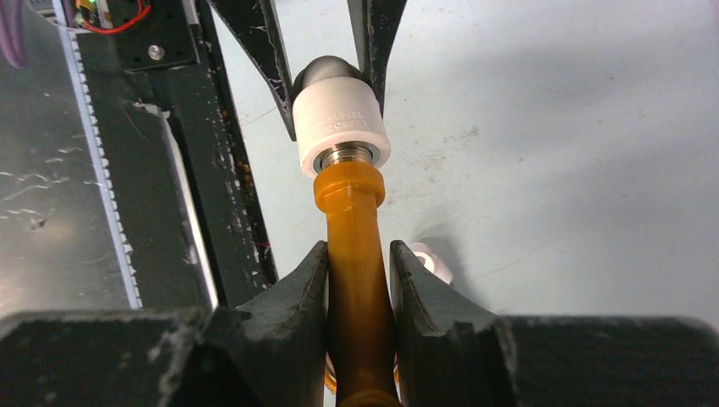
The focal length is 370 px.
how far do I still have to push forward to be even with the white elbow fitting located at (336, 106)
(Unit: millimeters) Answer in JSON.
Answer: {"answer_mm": 38}
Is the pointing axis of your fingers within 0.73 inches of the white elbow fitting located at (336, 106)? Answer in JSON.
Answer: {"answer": false}
